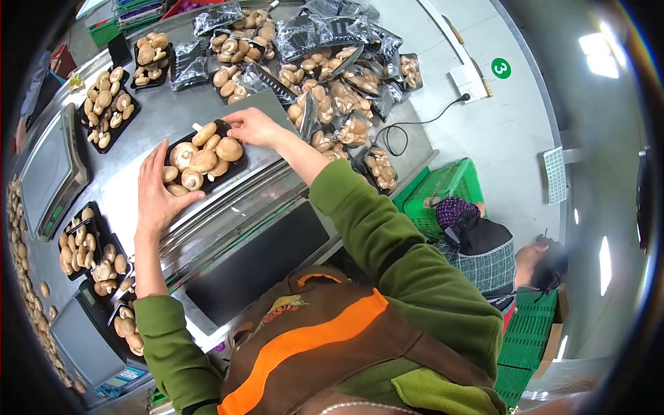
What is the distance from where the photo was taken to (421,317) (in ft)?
0.571

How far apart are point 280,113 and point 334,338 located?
0.474 metres

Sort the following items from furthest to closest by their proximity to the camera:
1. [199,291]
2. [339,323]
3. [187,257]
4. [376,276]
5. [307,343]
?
[199,291] → [187,257] → [376,276] → [339,323] → [307,343]

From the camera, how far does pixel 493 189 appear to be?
955 mm

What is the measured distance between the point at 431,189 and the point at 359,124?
512 mm

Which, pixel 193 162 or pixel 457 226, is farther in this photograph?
pixel 457 226

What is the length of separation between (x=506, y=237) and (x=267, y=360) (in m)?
0.660

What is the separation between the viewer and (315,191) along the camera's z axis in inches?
14.44

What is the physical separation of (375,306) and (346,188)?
0.192 meters

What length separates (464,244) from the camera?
0.585m

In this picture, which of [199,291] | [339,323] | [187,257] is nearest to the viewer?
[339,323]

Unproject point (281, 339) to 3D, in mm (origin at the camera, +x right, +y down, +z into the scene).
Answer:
(-52, 148, 187)

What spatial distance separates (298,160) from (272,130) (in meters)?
0.076

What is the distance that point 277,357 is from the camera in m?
0.161

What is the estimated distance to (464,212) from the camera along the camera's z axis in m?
0.593

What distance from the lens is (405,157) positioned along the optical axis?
942mm

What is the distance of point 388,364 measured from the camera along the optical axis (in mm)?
137

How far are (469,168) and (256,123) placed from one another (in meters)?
1.044

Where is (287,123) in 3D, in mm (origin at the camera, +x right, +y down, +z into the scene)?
(-105, -189, 488)

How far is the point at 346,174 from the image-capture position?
0.338 m

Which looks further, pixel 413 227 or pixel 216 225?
pixel 216 225

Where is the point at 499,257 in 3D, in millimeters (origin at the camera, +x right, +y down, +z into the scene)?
(486, 164, 451)

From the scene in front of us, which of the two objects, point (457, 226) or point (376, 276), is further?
point (457, 226)
